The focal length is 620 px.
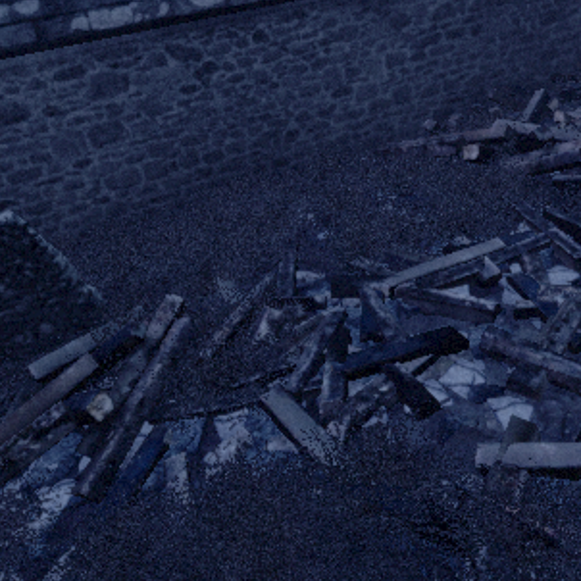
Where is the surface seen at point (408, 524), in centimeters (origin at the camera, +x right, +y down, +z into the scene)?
(74, 138, 408)

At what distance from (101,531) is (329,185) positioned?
17.5 ft

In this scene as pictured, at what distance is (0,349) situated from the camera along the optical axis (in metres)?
6.21

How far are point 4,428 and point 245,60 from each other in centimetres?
532

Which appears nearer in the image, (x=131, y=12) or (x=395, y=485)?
(x=395, y=485)

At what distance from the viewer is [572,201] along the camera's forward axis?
7.14 meters

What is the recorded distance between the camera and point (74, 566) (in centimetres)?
437

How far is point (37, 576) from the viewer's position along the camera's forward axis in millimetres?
4701

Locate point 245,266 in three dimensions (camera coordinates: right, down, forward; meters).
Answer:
(-0.48, -0.32, 7.03)

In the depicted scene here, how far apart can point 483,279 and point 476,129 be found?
3176mm

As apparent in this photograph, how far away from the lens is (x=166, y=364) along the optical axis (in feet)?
18.6

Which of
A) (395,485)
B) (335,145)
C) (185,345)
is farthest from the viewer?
(335,145)

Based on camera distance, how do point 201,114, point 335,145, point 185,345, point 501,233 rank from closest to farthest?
point 185,345
point 501,233
point 201,114
point 335,145

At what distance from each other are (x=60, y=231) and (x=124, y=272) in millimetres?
1508

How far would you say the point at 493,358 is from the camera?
544 centimetres

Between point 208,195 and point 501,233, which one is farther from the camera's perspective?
point 208,195

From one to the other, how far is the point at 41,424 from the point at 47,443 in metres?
0.15

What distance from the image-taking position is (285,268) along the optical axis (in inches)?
278

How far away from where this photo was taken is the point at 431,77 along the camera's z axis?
30.7 ft

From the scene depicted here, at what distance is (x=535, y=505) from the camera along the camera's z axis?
13.3ft

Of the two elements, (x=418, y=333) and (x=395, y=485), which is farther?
(x=418, y=333)

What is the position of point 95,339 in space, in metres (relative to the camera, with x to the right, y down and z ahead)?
(-1.78, 0.38, 6.03)

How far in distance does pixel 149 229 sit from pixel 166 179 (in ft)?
2.96
